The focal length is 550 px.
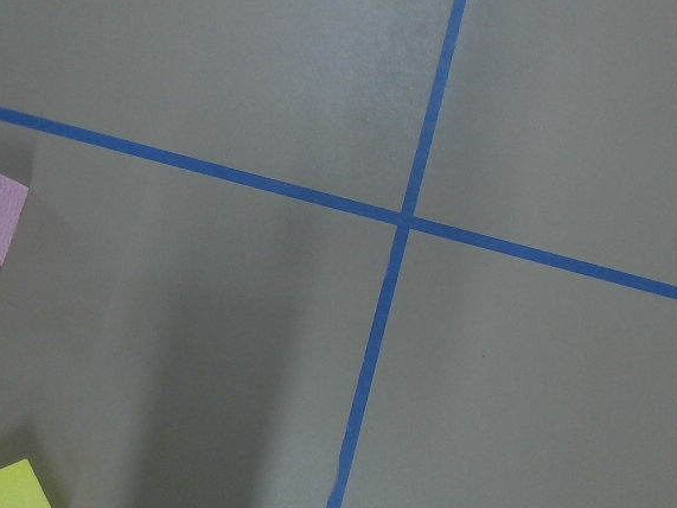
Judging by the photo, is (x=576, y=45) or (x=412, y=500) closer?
(x=412, y=500)

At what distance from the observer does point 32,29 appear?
16.86 inches

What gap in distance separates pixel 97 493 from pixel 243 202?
9.02 inches

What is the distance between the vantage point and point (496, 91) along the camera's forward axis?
43.4cm

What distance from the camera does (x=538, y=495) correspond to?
15.62 inches

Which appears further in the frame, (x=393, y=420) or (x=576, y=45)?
(x=576, y=45)

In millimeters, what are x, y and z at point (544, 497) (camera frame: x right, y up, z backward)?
(149, -177, -397)

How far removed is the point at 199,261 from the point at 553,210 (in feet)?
0.90

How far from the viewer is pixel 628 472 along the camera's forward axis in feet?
1.31

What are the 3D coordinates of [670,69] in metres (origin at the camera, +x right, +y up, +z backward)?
(0.274, 0.152, -0.440)

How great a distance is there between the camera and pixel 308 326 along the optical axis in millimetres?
407

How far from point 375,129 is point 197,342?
21.0 cm

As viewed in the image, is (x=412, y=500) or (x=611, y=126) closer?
(x=412, y=500)

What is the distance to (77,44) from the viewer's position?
428 millimetres

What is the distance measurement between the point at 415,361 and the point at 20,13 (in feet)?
1.34

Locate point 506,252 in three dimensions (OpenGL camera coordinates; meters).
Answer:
(0.129, 0.001, -0.418)

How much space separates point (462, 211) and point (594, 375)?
15.7 centimetres

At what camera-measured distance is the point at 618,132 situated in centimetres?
43.2

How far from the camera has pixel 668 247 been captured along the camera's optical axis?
0.42 m

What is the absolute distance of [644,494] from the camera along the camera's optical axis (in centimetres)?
39.9

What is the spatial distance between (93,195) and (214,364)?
0.514 ft
